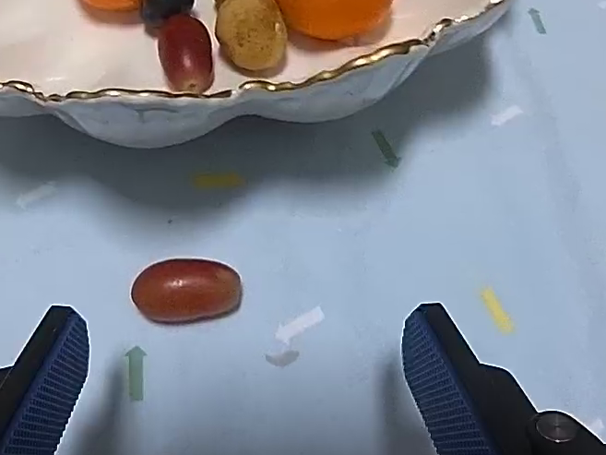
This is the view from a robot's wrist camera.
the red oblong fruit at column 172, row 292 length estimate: 31 millimetres
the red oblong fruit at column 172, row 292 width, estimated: 18 millimetres
